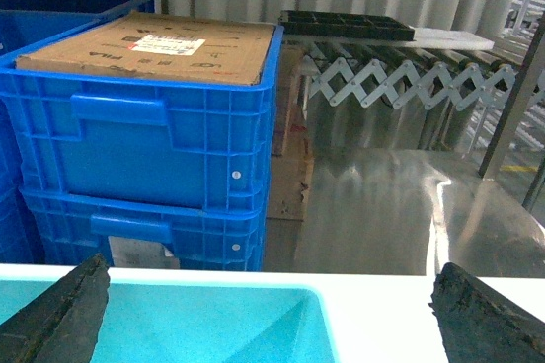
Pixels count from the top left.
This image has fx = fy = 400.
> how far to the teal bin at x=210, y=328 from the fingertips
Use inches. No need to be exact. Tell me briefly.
That's about 10 inches.
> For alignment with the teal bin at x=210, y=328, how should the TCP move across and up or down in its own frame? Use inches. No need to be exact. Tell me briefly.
Shift 1 inch left and 8 inches down.
